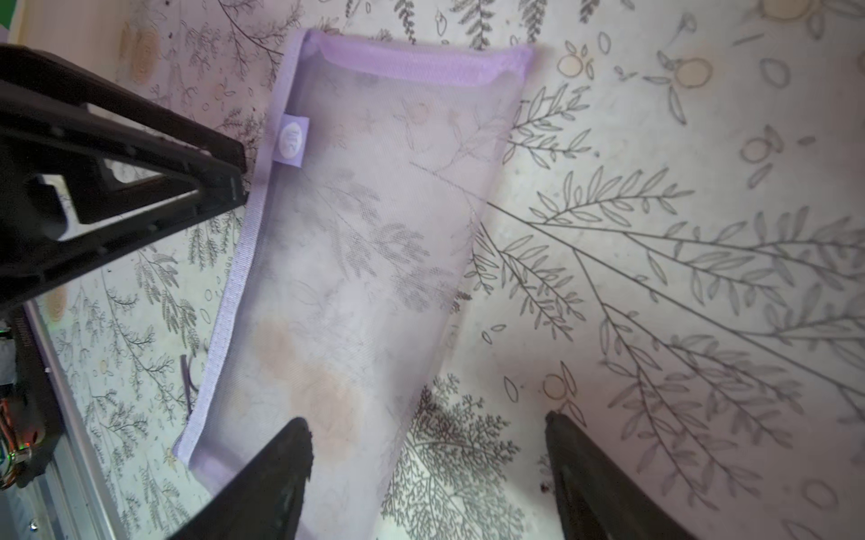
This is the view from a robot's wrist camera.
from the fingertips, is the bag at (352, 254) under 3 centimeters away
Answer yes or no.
No
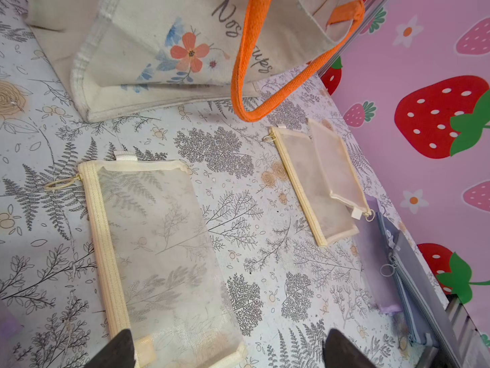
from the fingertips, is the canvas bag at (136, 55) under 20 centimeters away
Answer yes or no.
No
